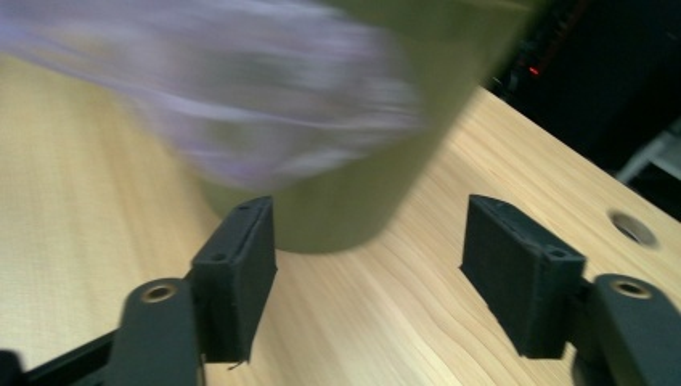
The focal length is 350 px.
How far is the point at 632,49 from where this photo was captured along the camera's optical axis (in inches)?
54.24

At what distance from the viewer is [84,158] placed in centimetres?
24.3

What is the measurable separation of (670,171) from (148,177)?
2025mm

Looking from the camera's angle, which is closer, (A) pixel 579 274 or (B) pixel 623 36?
(A) pixel 579 274

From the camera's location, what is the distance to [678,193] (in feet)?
5.40

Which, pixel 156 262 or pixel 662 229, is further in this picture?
pixel 662 229

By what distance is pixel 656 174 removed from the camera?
1.66 metres

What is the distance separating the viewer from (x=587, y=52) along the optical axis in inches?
62.70

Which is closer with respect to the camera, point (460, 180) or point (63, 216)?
point (63, 216)

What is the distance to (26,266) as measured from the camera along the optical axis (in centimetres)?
18.2

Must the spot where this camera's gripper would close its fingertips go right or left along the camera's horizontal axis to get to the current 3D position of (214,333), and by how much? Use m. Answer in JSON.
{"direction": "left", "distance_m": 0.034}

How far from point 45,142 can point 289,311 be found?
0.693 feet

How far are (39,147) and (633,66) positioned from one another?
1820 mm

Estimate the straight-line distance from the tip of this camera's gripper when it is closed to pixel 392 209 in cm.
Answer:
13.0

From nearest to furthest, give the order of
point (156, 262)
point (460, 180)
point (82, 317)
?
point (82, 317) → point (156, 262) → point (460, 180)

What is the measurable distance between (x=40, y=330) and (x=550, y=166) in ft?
1.56

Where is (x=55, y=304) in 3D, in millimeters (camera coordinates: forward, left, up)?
(172, 141, -55)

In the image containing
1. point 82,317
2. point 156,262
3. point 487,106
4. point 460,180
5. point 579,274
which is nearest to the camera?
point 579,274

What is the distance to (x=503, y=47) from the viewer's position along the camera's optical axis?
0.16 meters

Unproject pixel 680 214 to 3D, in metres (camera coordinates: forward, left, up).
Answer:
(1.675, -1.641, -0.104)

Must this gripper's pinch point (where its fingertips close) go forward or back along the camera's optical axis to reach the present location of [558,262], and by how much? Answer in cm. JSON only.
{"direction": "back", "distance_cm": 4.6}

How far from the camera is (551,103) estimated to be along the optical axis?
1.79 meters

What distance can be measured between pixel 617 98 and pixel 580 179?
135.8 centimetres

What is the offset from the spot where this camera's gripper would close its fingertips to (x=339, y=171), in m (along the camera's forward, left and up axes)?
(0.068, 0.009, 0.018)

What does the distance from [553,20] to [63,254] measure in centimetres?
213.6

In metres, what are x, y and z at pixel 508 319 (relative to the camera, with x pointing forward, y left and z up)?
(0.080, -0.039, -0.029)

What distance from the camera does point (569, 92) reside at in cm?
167.6
